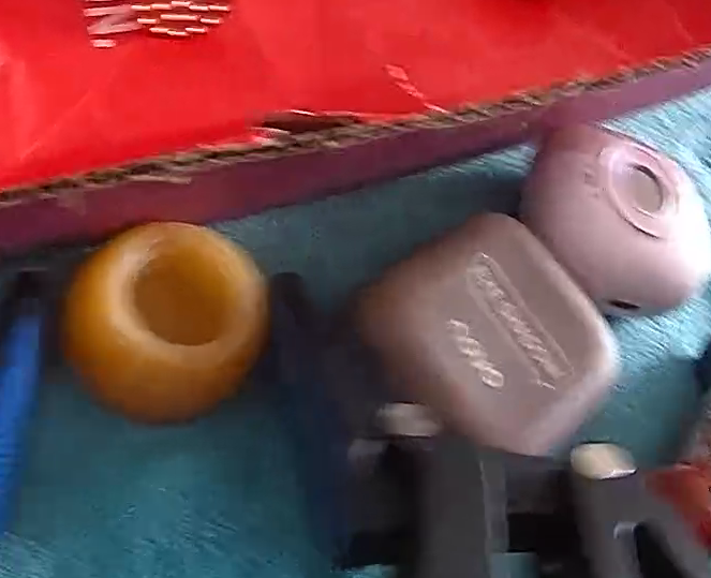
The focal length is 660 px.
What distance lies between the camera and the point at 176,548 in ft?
0.341

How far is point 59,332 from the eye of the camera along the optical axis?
4.47 inches

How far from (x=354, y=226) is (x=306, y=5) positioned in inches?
2.68

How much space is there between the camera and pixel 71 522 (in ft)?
0.328

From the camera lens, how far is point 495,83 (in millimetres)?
174

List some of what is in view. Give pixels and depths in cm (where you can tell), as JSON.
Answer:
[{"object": "cardboard tray", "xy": [266, 179], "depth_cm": 10.9}, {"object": "amber ring", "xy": [164, 336]}]

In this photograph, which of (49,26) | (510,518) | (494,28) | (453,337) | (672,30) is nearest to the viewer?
(510,518)

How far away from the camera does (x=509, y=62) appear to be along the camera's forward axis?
0.182 m

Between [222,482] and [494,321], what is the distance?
2.22 inches

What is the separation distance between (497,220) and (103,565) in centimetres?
9.8

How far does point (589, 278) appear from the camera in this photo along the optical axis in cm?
13.7

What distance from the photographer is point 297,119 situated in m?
0.122

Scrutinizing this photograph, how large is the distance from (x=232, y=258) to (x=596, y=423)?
88 mm

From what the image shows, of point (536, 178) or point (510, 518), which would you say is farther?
point (536, 178)

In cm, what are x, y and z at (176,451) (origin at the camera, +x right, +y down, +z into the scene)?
(-2.9, 2.9, 11.2)

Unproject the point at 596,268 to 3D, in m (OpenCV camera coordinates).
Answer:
(0.052, -0.002, 0.136)

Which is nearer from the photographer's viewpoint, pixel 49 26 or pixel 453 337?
pixel 453 337

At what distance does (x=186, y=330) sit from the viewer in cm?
11.4
